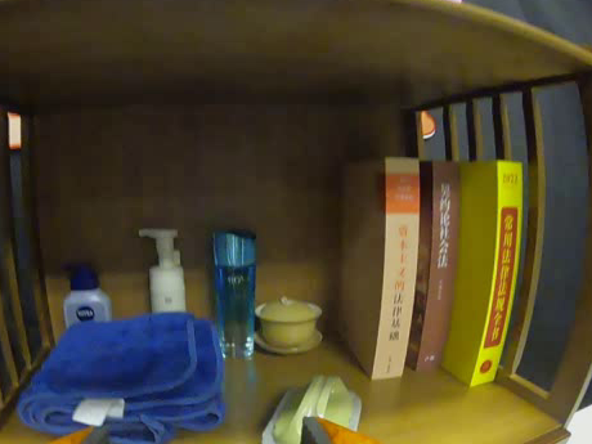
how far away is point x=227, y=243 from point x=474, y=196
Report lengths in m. 0.298 m
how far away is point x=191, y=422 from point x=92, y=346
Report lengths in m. 0.132 m
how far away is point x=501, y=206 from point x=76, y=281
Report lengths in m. 0.510 m
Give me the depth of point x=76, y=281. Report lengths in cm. 47.3 cm
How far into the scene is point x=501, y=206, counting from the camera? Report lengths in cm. 41.2 cm
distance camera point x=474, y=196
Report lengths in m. 0.447 m
